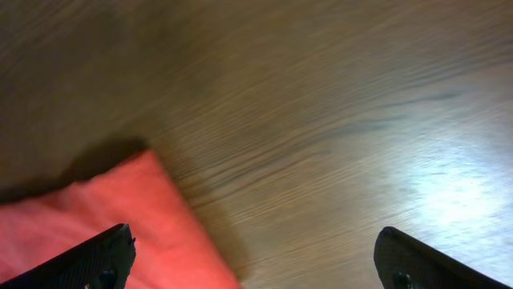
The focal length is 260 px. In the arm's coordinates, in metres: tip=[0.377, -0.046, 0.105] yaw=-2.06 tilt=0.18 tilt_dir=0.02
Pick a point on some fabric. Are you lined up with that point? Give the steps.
Fabric: pixel (131, 196)
Going straight down, the gripper lands at: (267, 149)
Error right in the picture ~ -0.119 m
Error up in the picture ~ -0.046 m
Picture right, in the arm's axes = (cos(yaw), sin(yaw)) = (cos(-2.06), sin(-2.06)) = (-0.470, -0.883)
Picture up, in the arm's axes = (-sin(yaw), cos(yaw)) = (0.883, -0.470)
Move = error right * picture right + error up * picture up = -0.119 * (-0.470, -0.883) + (-0.046) * (0.883, -0.470) = (0.015, 0.127) m
Goal = tip + move = (0.377, -0.046) + (0.015, 0.127) = (0.392, 0.081) m
Length of the move = sqrt(0.015**2 + 0.127**2) = 0.128 m
Lined up (within 0.02 m)? 0.128 >= 0.02, so no
